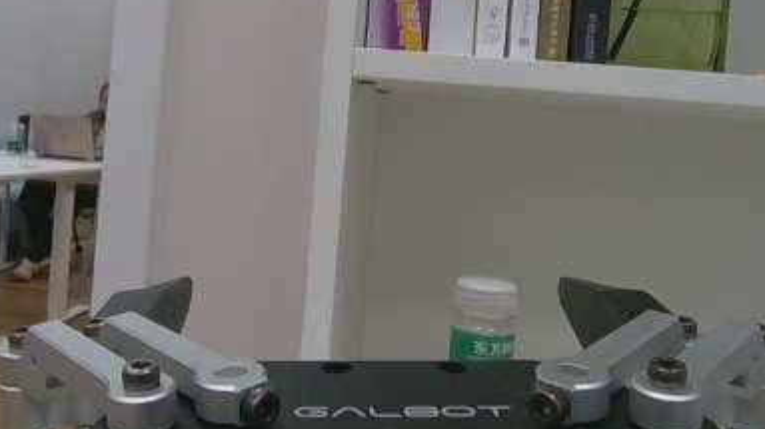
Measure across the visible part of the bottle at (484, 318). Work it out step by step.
Physical size ≈ 3.6 cm
Edge pixels: (457, 317), (515, 321)
Size in pixels = √((515 − 457)² + (321 − 317)²) = 58 px
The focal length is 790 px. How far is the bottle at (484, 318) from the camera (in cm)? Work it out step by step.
Distance from the camera = focal length × physical size / size in pixels = 790 × 3.6 / 58 = 49.0 cm
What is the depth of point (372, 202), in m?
0.716
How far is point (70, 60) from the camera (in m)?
5.787
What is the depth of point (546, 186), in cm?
69.8
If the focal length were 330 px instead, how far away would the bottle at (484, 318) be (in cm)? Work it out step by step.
Distance from the camera = focal length × physical size / size in pixels = 330 × 3.6 / 58 = 20.5 cm
